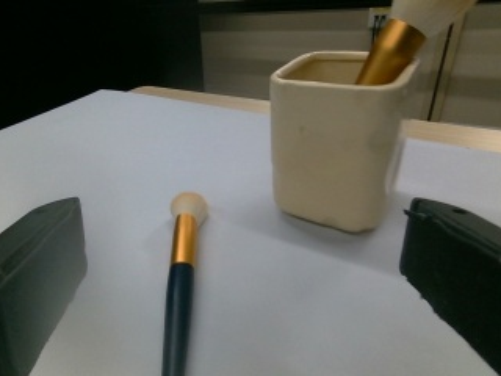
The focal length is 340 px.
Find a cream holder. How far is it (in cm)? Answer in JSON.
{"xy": [334, 141], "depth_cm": 20.9}
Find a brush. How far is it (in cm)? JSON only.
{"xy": [180, 271], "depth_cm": 21.3}
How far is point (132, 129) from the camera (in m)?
0.466
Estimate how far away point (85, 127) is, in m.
0.497
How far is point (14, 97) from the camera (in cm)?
94.6
